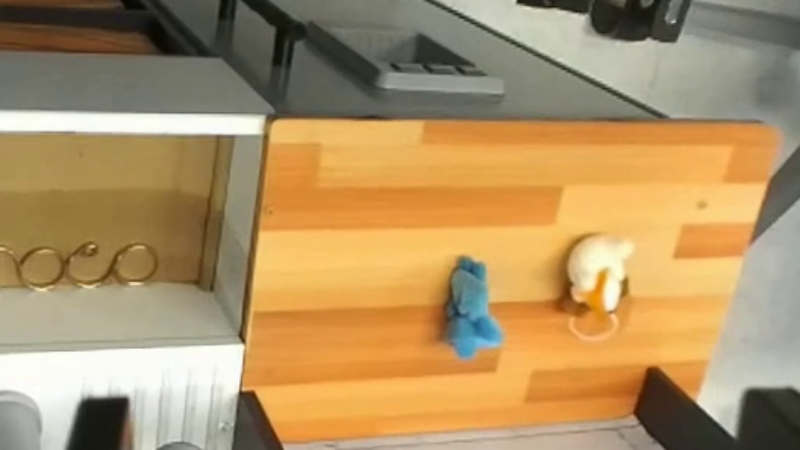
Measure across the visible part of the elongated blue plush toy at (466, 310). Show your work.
Actual size ≈ 6.4 cm
Endpoints: (455, 267), (478, 351)
Apparent size = √((478 − 455)² + (351 − 267)²) = 87 px
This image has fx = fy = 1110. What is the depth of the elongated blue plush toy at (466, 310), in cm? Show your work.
Depth = focal length × actual size ÷ apparent size = 1110 × 6.4 ÷ 87 = 81.7 cm
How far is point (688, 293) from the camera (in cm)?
85.8
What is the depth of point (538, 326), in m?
0.832
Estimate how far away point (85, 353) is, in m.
0.739
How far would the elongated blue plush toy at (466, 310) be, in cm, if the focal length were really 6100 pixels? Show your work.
Depth = focal length × actual size ÷ apparent size = 6100 × 6.4 ÷ 87 = 448.7 cm
